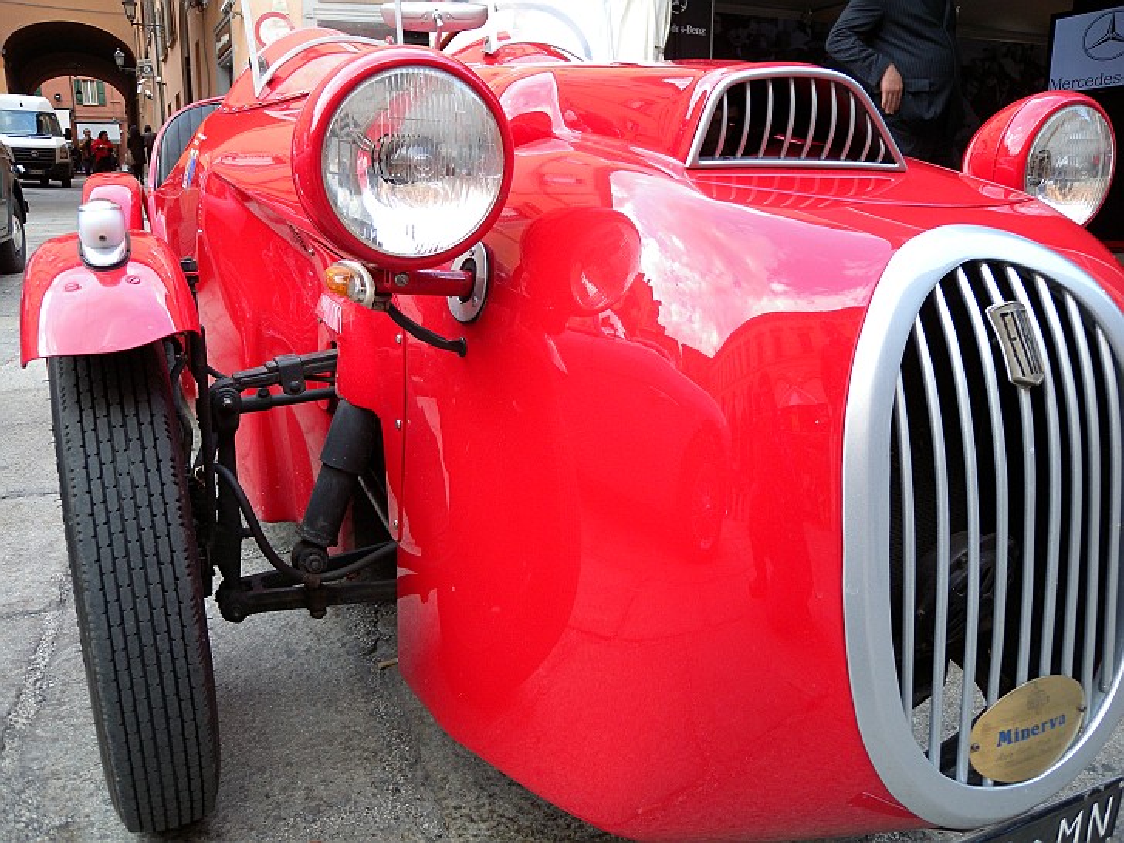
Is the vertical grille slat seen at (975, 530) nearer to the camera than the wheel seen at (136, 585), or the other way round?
The vertical grille slat
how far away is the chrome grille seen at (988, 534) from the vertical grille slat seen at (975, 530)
About 7 cm
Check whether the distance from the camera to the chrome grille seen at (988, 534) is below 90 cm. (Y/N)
N
